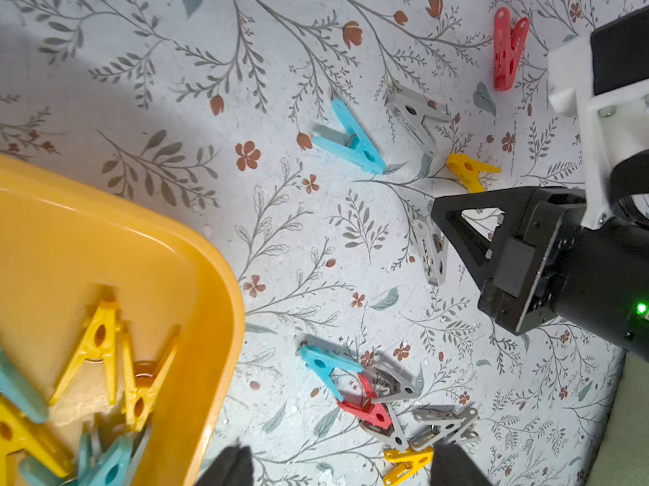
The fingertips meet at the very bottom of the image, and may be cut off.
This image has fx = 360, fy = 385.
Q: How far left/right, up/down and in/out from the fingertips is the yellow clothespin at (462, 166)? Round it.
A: right 4 in, then up 1 in, then forward 9 in
